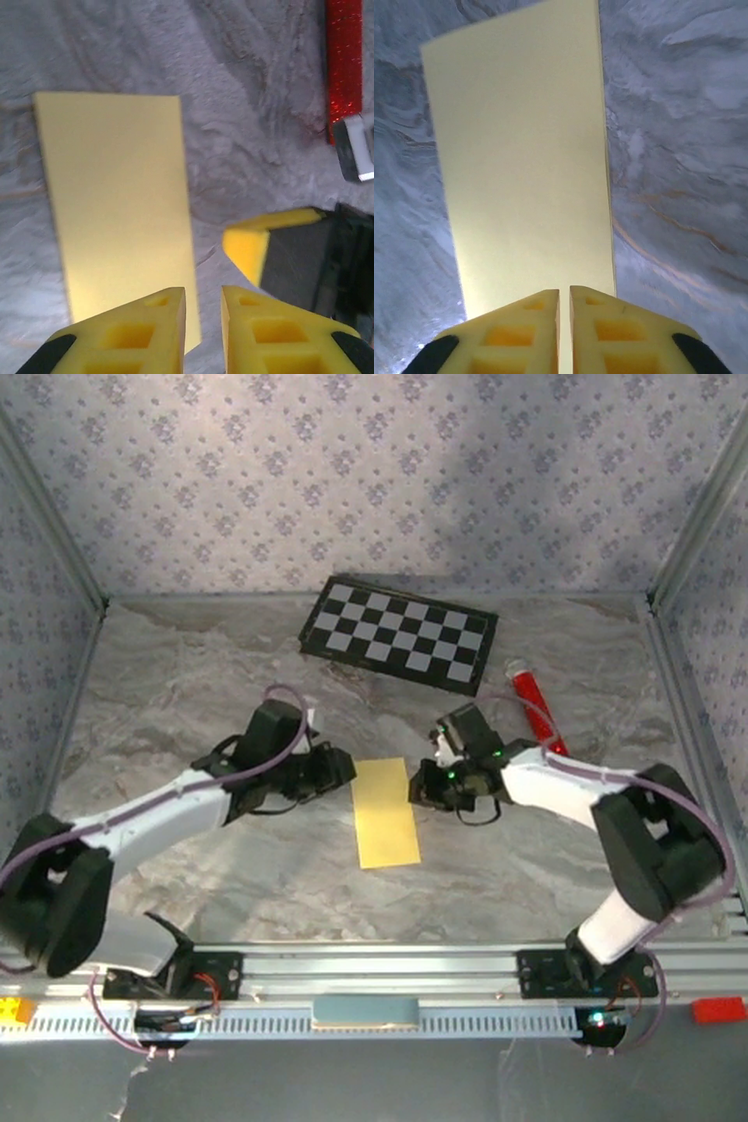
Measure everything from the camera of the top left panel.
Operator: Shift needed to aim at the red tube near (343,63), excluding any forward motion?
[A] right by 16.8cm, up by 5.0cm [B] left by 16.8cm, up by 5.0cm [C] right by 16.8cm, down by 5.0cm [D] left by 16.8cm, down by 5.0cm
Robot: A
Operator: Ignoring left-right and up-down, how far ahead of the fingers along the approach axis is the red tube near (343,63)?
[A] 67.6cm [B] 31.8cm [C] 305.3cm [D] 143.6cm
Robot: B
